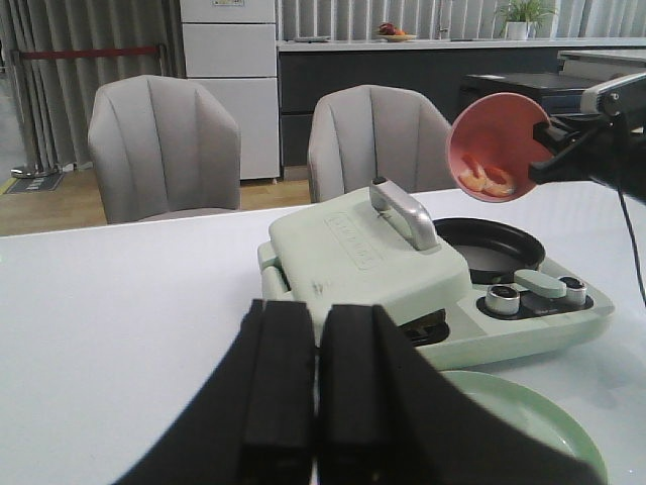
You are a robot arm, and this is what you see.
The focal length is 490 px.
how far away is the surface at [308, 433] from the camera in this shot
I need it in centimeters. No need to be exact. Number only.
8
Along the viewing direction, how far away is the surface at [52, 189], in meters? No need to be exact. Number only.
3.49
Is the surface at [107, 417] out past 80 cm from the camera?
no
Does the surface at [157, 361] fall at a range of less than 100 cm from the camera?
yes
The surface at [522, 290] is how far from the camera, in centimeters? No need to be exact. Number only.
56
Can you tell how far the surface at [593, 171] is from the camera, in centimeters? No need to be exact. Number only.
53
